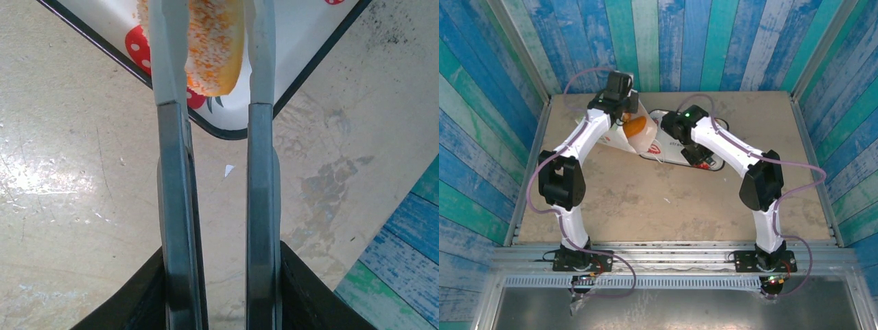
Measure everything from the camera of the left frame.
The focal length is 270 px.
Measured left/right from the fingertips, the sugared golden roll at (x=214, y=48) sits 0.6 centimetres left.
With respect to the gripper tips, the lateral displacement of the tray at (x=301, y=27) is 6.5 centimetres right.
